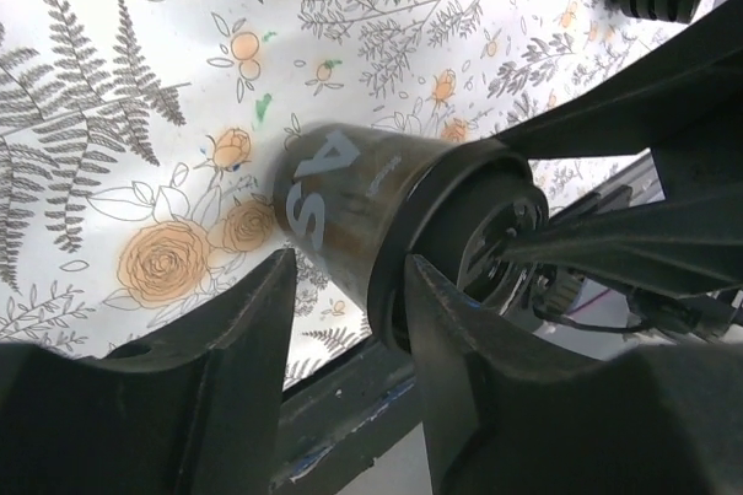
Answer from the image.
Euclidean distance to the cup near (350, 195) from fingertips = 3 centimetres
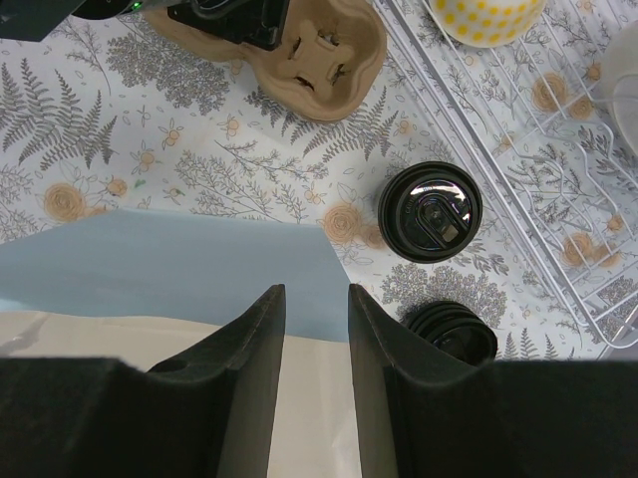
Euclidean distance to the black lidded takeout coffee cup near (430, 211) from fingertips = 21 centimetres
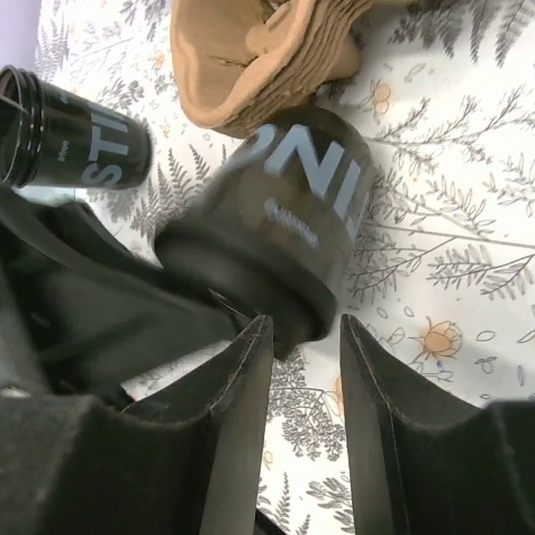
Euclidean distance to the lidded black coffee cup near (288, 210) from fingertips = 5 centimetres
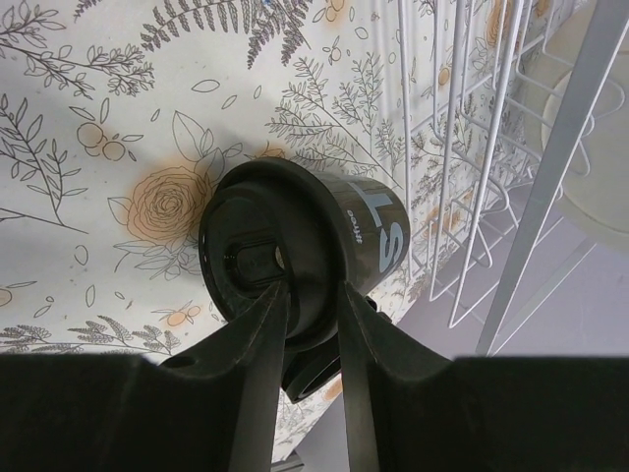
Euclidean distance to the black lidded takeout coffee cup near (295, 246) from fingertips = 2 centimetres
